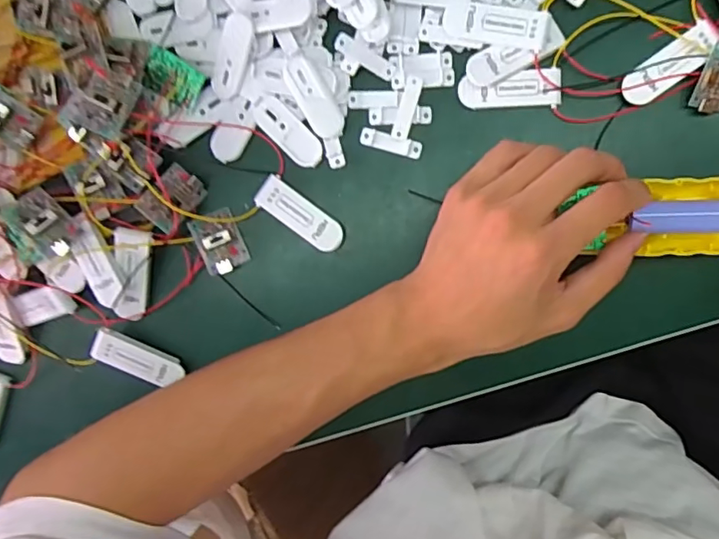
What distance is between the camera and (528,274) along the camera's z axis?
25.0 cm

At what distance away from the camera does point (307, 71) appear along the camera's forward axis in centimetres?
32.1

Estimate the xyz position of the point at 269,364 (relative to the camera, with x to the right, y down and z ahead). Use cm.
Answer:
(-4.8, 5.1, 30.3)

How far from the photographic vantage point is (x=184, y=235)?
1.129ft

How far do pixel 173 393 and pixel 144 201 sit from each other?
0.363 ft

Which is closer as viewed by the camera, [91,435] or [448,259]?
[448,259]

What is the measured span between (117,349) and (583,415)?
343 mm

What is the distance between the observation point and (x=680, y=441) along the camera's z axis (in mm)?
410

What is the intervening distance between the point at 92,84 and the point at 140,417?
18.5 cm

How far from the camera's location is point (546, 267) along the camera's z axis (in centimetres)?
24.8

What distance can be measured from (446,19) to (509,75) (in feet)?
0.153

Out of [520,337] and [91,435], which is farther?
[91,435]

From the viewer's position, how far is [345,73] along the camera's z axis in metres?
0.323

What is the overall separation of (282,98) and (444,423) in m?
0.305

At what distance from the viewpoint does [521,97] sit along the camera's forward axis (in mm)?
309

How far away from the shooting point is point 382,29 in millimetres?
312

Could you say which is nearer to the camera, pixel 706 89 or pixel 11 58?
pixel 706 89

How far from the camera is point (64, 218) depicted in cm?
32.5

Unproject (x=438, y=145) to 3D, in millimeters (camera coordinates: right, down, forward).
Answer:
(47, -74, 326)

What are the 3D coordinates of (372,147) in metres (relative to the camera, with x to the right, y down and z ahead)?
(0.008, -0.073, 0.328)

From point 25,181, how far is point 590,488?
0.427m
